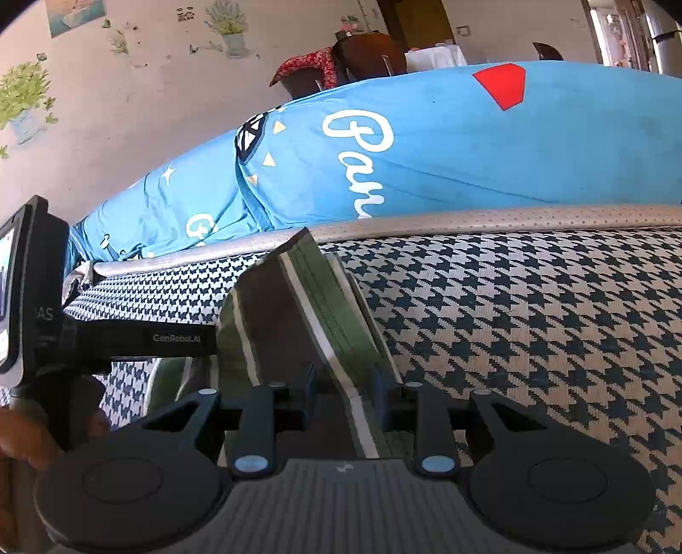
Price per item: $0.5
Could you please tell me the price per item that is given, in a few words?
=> $0.5 per item
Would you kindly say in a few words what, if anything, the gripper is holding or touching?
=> A striped piece of fabric
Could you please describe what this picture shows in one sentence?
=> A black gripper is in front of a striped cloth on a houndstooth-patterned surface, with a blue printed cover behind it and chairs in the background.
Which of these two is further from the camera: the point at [594, 241], the point at [364, 132]?
=> point at [364, 132]
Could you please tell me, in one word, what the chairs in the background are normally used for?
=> Sitting
I'd like the distance from the camera to the point at [177, 186]. In mm, please.
=> 472
Find the depth of the point at [588, 119]. In mm, please.
=> 216
which is nearer, the blue printed bedcover at [469, 145] or the point at [445, 383]
=> point at [445, 383]
